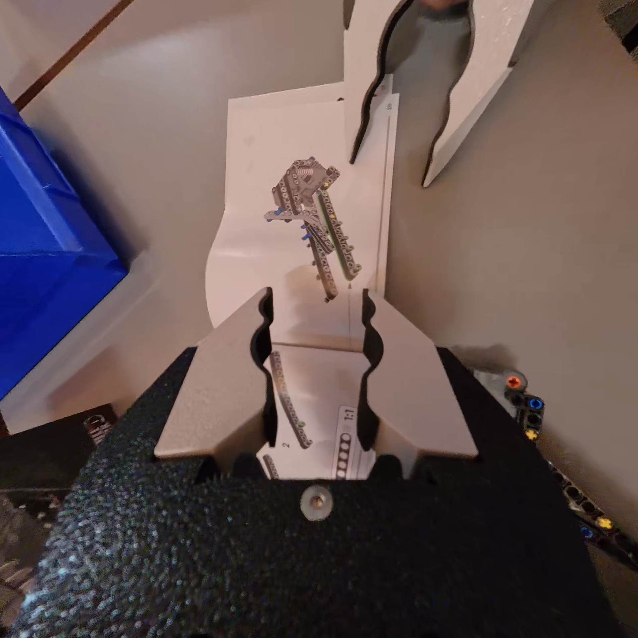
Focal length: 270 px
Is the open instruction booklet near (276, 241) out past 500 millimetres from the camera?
No.
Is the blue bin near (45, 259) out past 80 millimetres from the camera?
Yes.
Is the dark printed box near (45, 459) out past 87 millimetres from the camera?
Yes.
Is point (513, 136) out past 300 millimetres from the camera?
No.
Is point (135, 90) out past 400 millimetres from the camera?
No.
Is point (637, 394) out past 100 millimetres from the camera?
Yes.
